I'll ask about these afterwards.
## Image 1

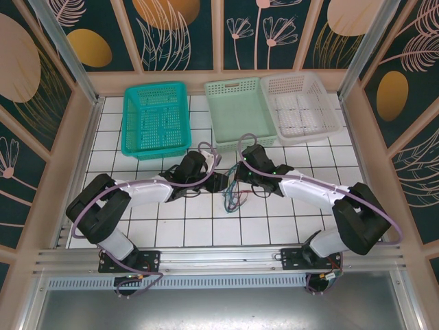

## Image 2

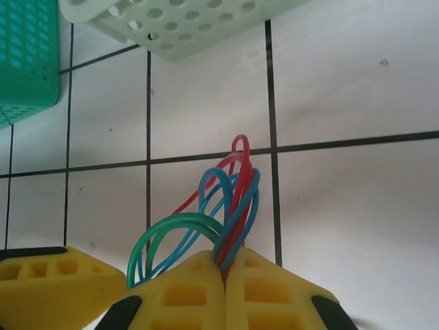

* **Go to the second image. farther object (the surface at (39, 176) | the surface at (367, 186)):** The surface at (39, 176).
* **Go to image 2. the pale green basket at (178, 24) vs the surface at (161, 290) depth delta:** 9.3 cm.
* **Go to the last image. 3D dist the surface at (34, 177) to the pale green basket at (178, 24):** 22.5 cm.
